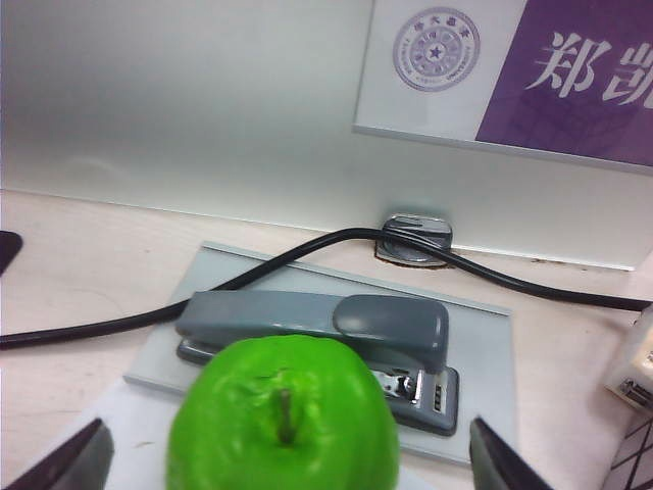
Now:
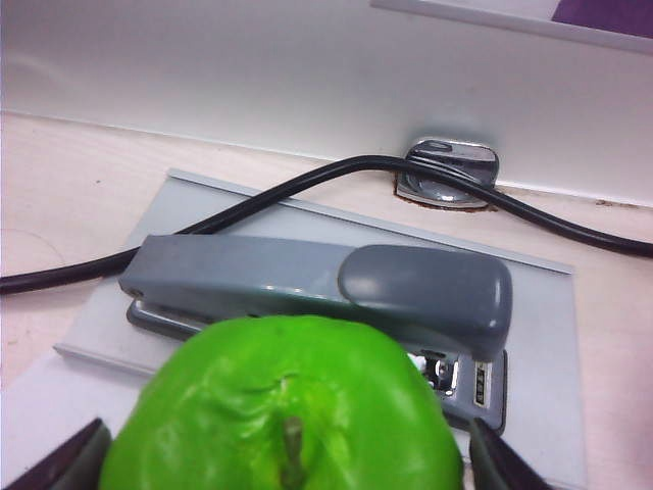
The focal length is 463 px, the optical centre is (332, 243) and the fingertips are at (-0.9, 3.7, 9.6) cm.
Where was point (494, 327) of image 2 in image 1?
[436, 347]
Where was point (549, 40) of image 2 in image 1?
[480, 153]
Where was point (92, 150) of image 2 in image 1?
[141, 227]
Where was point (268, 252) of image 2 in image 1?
[284, 301]
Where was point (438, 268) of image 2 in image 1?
[400, 310]
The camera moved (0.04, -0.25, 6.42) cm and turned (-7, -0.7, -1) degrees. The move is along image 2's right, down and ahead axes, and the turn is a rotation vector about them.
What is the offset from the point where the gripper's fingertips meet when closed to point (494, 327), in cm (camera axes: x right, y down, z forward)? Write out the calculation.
Match in image 1: (436, 347)
Lens distortion: small
Corrected for the turn = (436, 347) rotated by (7, 0.7, 1) degrees = (439, 291)
Disparity in x = 439 − 494 = -55 px
Pixels from centre = 439 − 332 = 107 px
Depth = (focal length × move right − pixels from centre × move ahead) / disparity = (463 × 0.04 − 107 × 6.42) / (-55) = (18.52 − 686.94) / (-55) = -668.42 / (-55) = 12.2 cm
Right of the camera = (x − centre x) × depth / focal length = (494 − 332) × 12.2 / 463 = 4.3 cm
Down from the camera = (y − centre y) × depth / focal length = (327 − 243) × 12.2 / 463 = 2.2 cm
From the fingertips = (right, down, depth) − fingertips = (4.3, 2.2, 12.2) − (-0.9, 3.7, 9.6) = (5.2, -1.5, 2.6) cm
Between the fingers? no
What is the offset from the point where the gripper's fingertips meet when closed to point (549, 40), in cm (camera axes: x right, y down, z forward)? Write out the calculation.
Match in image 1: (480, 153)
Lens distortion: small
Corrected for the turn = (480, 153) rotated by (7, 0.7, 1) degrees = (493, 95)
Disparity in x = 493 − 549 = -56 px
Pixels from centre = 493 − 332 = 161 px
Depth = (focal length × move right − pixels from centre × move ahead) / disparity = (463 × 0.04 − 161 × 6.42) / (-56) = (18.52 − 1033.62) / (-56) = -1015.1 / (-56) = 18.1 cm
Right of the camera = (x − centre x) × depth / focal length = (549 − 332) × 18.1 / 463 = 8.5 cm
Down from the camera = (y − centre y) × depth / focal length = (40 − 243) × 18.1 / 463 = -7.9 cm
From the fingertips = (right, down, depth) − fingertips = (8.5, -7.9, 18.1) − (-0.9, 3.7, 9.6) = (9.4, -11.6, 8.5) cm
Between the fingers? no
